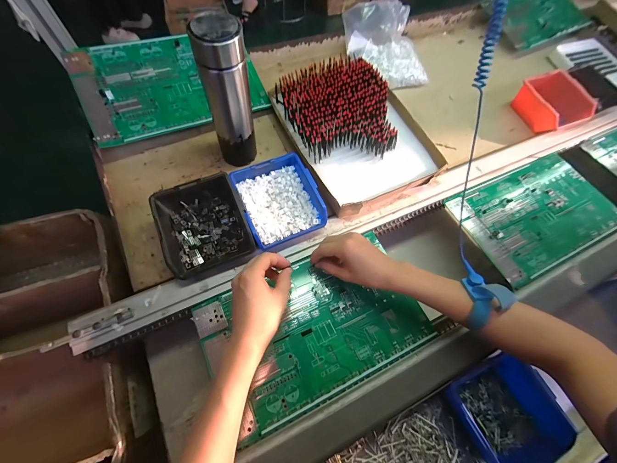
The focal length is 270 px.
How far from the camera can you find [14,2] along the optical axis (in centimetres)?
47.5

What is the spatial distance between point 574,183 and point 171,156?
0.774 metres

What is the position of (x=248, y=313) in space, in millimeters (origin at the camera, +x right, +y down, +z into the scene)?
(-65, 89, 290)

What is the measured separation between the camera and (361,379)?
357 millimetres

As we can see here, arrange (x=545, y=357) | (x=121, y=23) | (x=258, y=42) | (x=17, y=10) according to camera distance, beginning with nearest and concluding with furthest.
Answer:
(x=545, y=357), (x=17, y=10), (x=121, y=23), (x=258, y=42)

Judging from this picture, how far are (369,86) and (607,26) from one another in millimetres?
827

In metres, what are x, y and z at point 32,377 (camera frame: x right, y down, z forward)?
(-0.497, 0.263, 0.485)

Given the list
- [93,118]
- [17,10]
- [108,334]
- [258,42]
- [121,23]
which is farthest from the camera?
[258,42]

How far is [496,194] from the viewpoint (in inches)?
20.22

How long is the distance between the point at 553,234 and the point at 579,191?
13.2cm

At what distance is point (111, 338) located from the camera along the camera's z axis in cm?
36.0

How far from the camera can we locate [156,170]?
478 mm

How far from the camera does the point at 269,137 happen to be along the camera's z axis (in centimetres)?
52.8

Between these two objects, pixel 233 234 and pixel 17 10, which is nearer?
pixel 233 234

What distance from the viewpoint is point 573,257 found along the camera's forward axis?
0.457 meters

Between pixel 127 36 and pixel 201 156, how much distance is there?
1.874 meters

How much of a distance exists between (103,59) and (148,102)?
0.102 meters

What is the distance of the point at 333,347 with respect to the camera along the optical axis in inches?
14.76

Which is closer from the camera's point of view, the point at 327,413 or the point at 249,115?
the point at 327,413

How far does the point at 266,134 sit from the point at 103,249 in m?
0.352

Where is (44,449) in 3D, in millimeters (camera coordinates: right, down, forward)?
(-462, 382, 470)

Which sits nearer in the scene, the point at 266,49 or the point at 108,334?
the point at 108,334

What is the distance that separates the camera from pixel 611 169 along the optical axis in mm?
567
